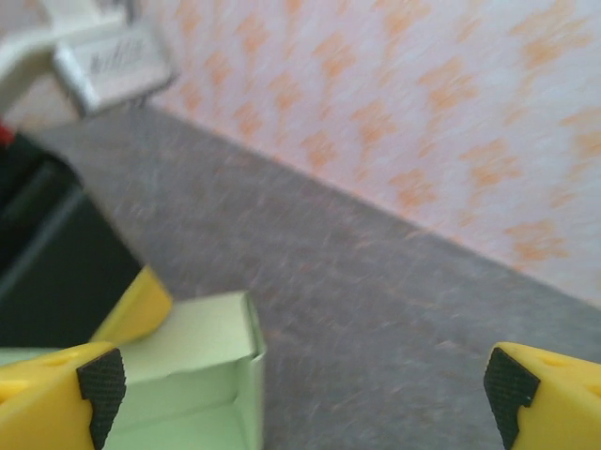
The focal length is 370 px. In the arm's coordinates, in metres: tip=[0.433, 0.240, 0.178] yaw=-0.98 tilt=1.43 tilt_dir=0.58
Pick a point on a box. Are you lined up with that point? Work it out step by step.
Box: at (188, 347)
Going straight down, the gripper lands: below the image
Error right in the image ≈ -0.046 m
Error up in the image ≈ 0.045 m
Image right, in the arm's axes = (cos(yaw), sin(yaw)) = (cos(-0.98), sin(-0.98)) = (0.557, -0.830)
Image up, in the arm's axes = (-sin(yaw), cos(yaw)) = (0.830, 0.557)
Move = error right * image right + error up * image up = -0.046 * (0.557, -0.830) + 0.045 * (0.830, 0.557) = (0.012, 0.063) m
Target = tip + move = (0.433, 0.240) + (0.012, 0.063) = (0.445, 0.303) m
Length of the move = sqrt(0.012^2 + 0.063^2) = 0.064 m
Lined up (within 0.02 m)? 0.064 >= 0.02, so no
